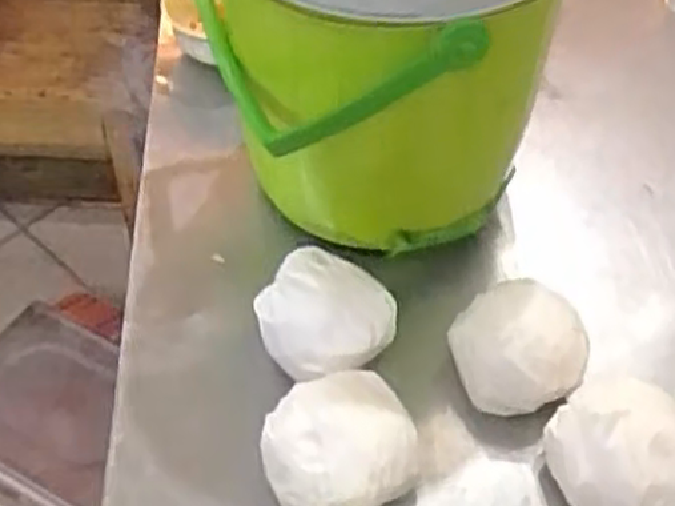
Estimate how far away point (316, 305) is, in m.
0.603
